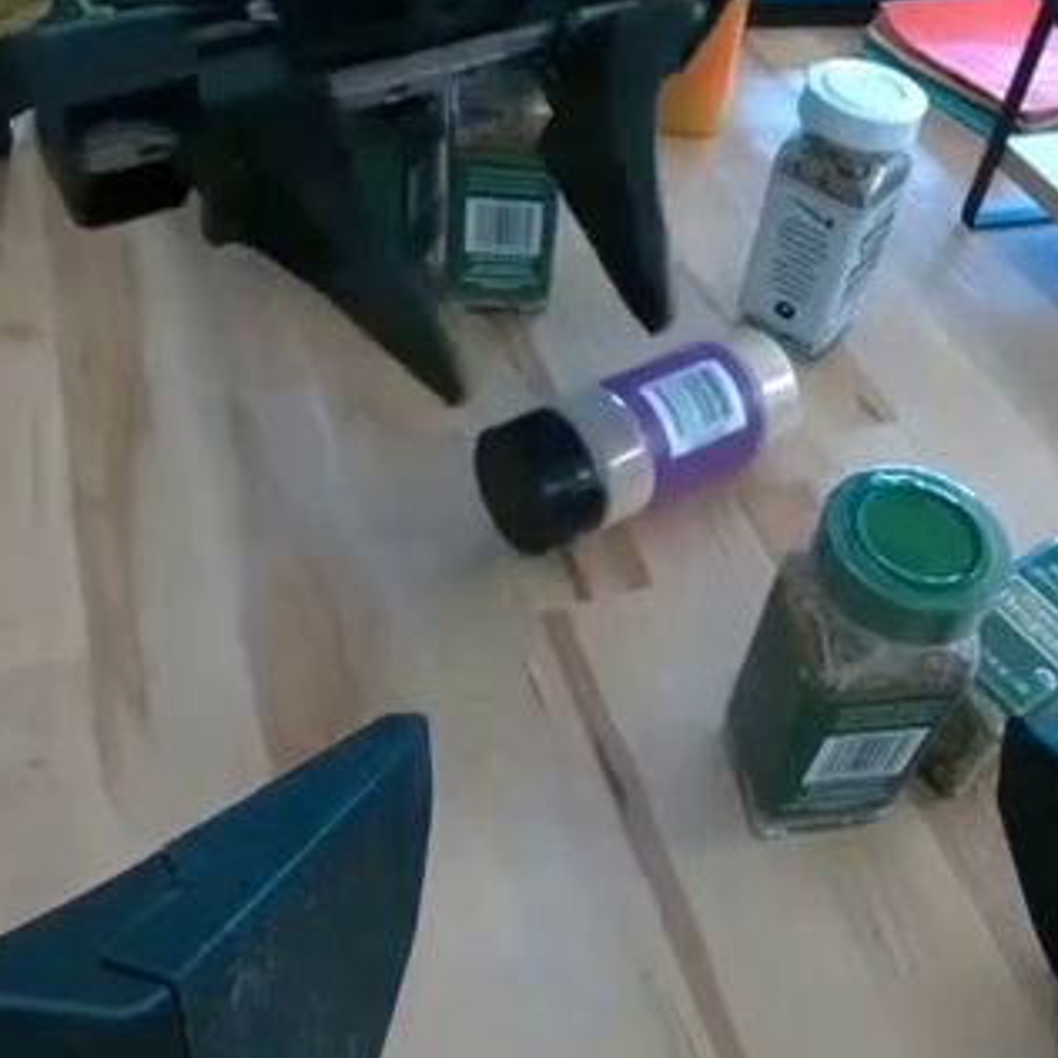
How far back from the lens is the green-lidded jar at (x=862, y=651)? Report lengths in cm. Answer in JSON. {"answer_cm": 25.1}
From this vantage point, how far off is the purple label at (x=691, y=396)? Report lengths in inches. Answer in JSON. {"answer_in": 13.5}
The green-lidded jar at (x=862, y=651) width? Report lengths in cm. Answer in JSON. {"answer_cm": 5.2}
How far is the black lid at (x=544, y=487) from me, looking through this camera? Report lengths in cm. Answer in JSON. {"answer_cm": 31.7}
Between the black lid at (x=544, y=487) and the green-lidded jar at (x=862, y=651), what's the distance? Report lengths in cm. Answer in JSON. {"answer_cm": 11.1}
